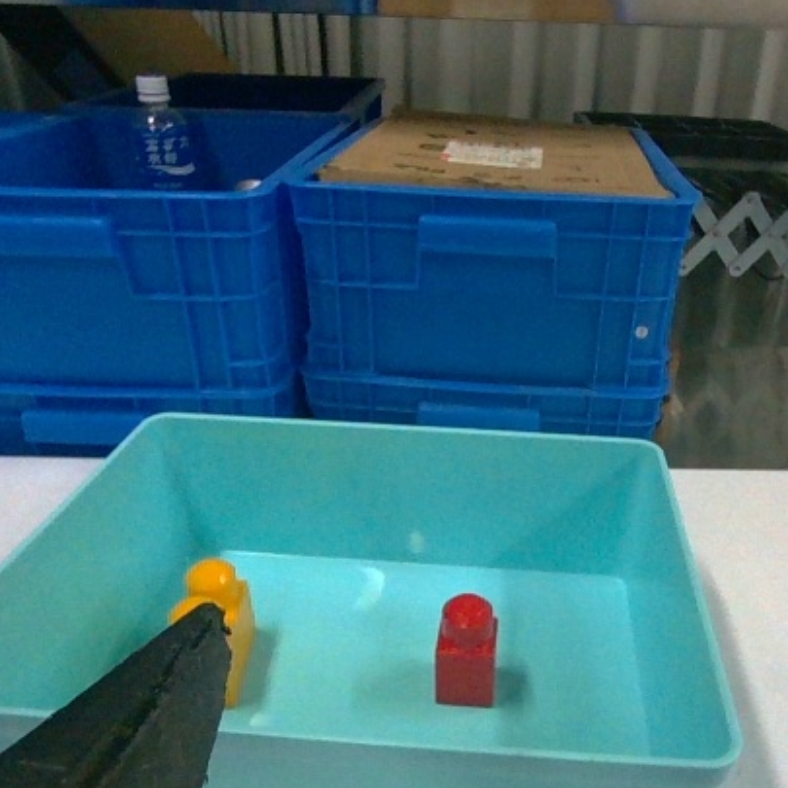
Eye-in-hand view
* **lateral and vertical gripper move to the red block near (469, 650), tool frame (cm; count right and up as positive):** -2.1, -20.7
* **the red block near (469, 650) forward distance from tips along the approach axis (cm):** 21.2
